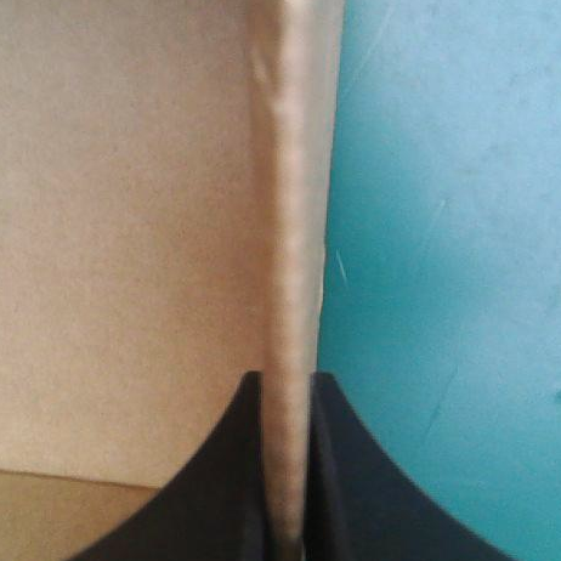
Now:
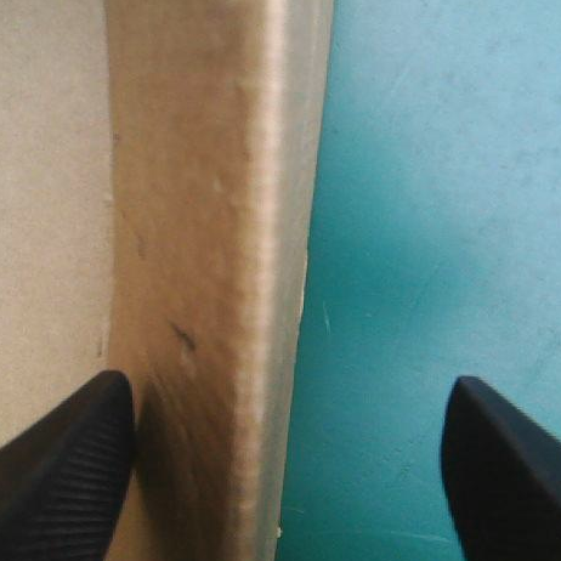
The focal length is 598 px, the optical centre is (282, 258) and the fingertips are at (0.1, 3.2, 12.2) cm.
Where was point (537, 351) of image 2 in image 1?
[554, 275]
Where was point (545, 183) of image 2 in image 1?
[542, 104]
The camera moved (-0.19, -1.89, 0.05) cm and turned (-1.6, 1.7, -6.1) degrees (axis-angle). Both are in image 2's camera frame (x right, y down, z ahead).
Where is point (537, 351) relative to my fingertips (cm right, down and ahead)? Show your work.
Same point in image 1: (554, 275)
Lens distortion: small
Without the rotation = (554, 275) rotated by (1.6, -1.7, 6.1) degrees = (530, 286)
Parallax in y = 286 - 351 = -65 px
Pixels from centre = 286 - 258 = 28 px
Depth = (focal length * move down - pixels from centre * move ahead) / parallax = (598 * (-1.89) - 28 * 0.05) / (-65) = (-1130.22 - 1.4) / (-65) = -1131.62 / (-65) = 17.4 cm
Right of the camera = (x - centre x) * depth / focal length = (537 - 282) * 17.4 / 598 = 7.4 cm
Down from the camera = (y - centre y) * depth / focal length = (351 - 258) * 17.4 / 598 = 2.7 cm
From the fingertips = (right, down, depth) - fingertips = (7.4, 2.7, 17.4) - (0.1, 3.2, 12.2) = (7.3, -0.5, 5.2) cm
If I closed now, would that point be between the fingertips? no
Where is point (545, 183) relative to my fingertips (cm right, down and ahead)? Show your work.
Same point in image 1: (542, 104)
Lens distortion: small
Without the rotation = (542, 104) rotated by (1.6, -1.7, 6.1) degrees = (539, 116)
Parallax in y = 116 - 183 = -67 px
Pixels from centre = 116 - 258 = -142 px
Depth = (focal length * move down - pixels from centre * move ahead) / parallax = (598 * (-1.89) - (-142) * 0.05) / (-67) = (-1130.22 - (-7.1)) / (-67) = -1123.12 / (-67) = 16.8 cm
Right of the camera = (x - centre x) * depth / focal length = (545 - 282) * 16.8 / 598 = 7.4 cm
Down from the camera = (y - centre y) * depth / focal length = (183 - 258) * 16.8 / 598 = -2.1 cm
From the fingertips = (right, down, depth) - fingertips = (7.4, -2.1, 16.8) - (0.1, 3.2, 12.2) = (7.3, -5.3, 4.6) cm
If I closed now, would that point be between the fingertips? no
